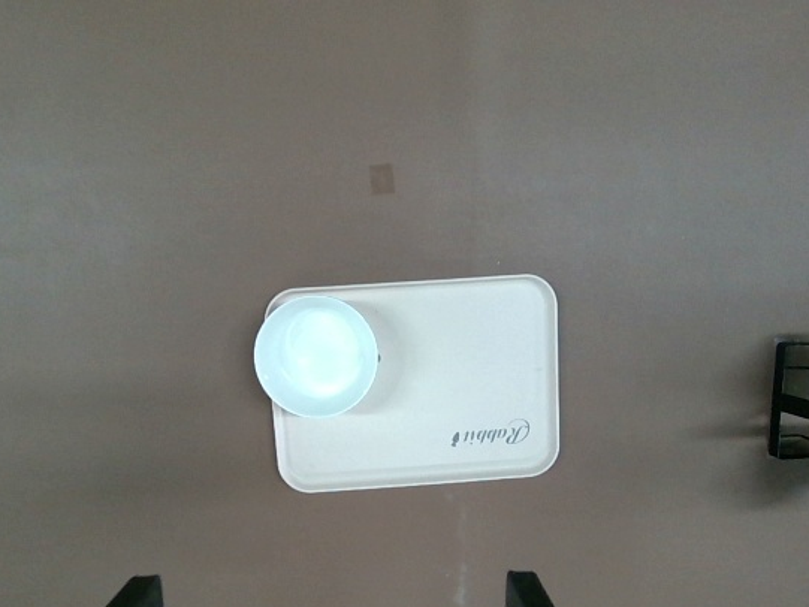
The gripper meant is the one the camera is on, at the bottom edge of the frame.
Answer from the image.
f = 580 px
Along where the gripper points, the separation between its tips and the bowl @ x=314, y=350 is 43.5 centimeters.
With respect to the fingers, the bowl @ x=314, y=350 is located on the left.
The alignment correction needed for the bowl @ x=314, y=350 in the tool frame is 5.1 centimeters left and 3.9 centimeters up.
